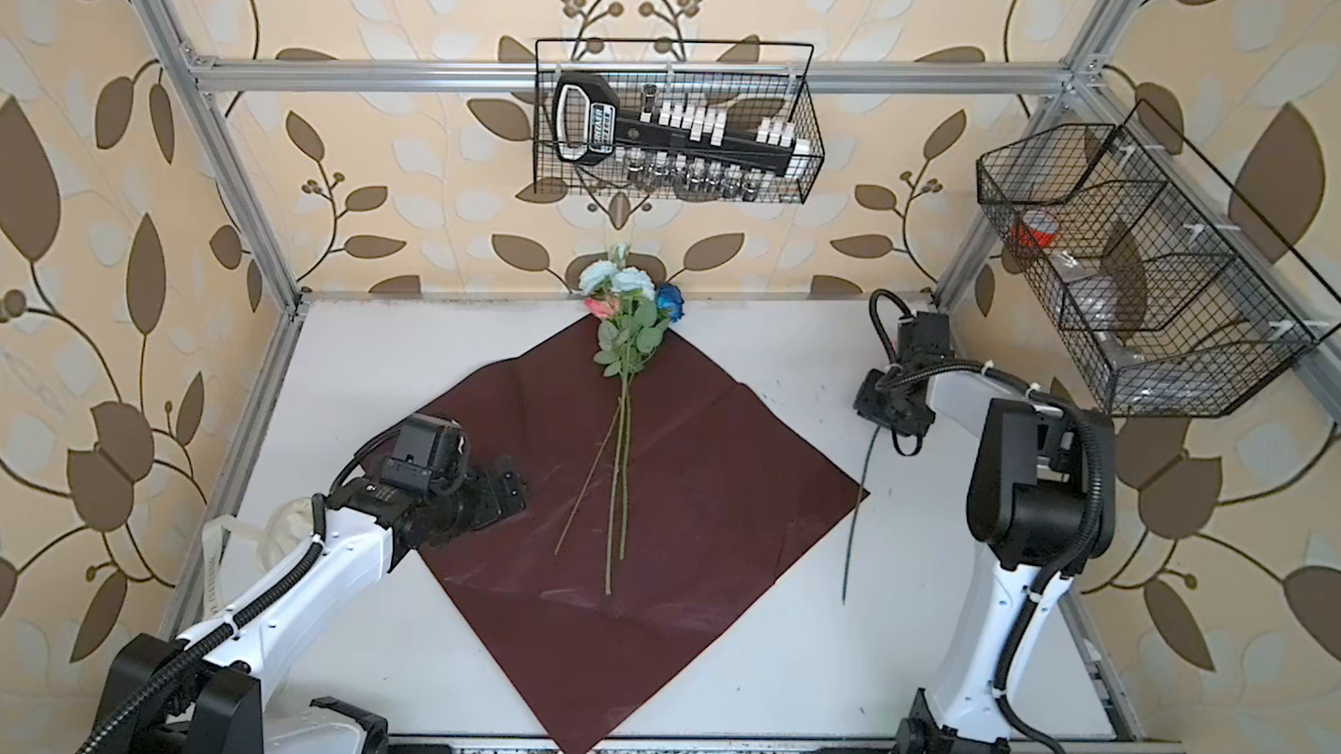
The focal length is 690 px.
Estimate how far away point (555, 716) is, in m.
0.769
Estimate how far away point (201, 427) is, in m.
1.014
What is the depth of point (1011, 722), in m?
0.626
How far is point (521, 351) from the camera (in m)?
1.157
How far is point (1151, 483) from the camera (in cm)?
82.9
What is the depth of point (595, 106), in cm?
85.5
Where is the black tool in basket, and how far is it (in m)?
(587, 126), 0.881 m
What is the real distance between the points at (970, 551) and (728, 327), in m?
0.619
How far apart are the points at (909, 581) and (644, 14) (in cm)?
80.8
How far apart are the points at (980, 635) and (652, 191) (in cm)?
76.3
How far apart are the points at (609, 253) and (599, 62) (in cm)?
33.5
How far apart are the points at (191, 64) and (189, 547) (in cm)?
66.9
